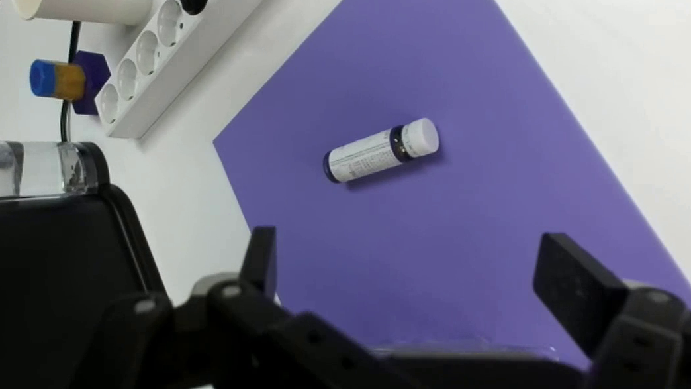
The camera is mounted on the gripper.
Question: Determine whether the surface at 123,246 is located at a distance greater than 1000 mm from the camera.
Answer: no

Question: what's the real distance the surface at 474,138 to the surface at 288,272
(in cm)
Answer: 19.1 cm

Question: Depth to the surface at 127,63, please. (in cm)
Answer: 46.7 cm

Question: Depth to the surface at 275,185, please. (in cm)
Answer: 40.6 cm

